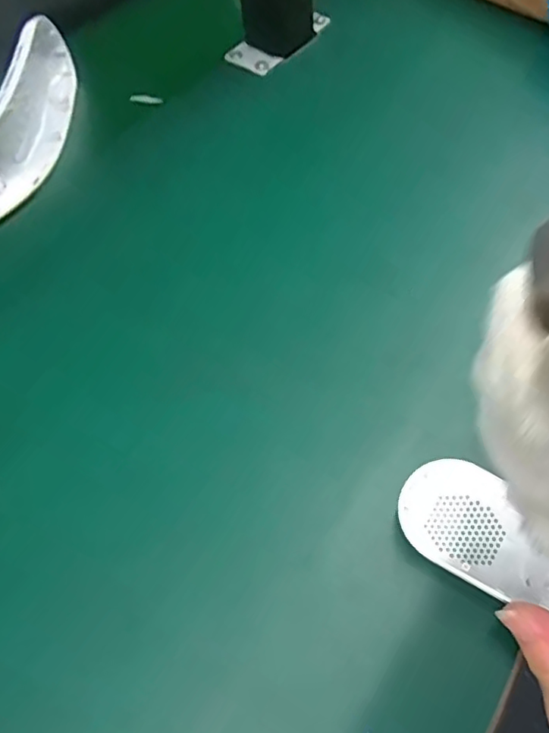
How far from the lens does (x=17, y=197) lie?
43.2 cm

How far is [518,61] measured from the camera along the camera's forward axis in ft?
1.604

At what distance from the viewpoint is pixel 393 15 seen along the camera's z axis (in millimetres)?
518

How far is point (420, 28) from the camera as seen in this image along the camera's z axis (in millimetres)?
510

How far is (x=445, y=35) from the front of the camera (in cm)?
50.2

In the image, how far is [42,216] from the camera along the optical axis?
0.449m

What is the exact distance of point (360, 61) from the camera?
0.500 metres

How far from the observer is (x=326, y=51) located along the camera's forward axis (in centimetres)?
50.2

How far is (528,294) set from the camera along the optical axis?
0.529ft
